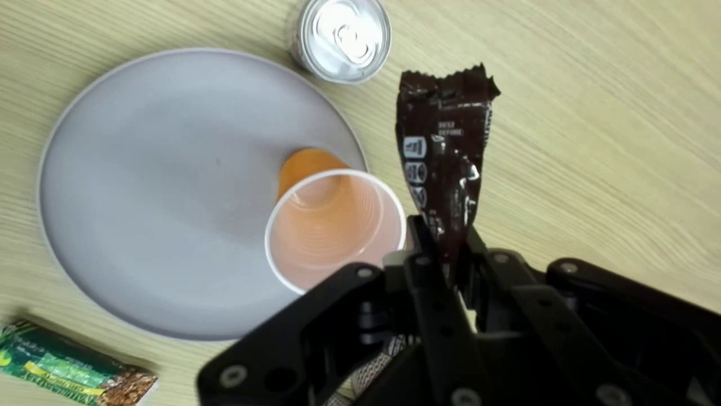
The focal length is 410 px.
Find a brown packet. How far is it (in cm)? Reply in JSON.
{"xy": [444, 111], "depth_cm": 12.8}
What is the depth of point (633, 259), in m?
0.53
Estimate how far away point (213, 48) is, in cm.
30.2
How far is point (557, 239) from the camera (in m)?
0.48
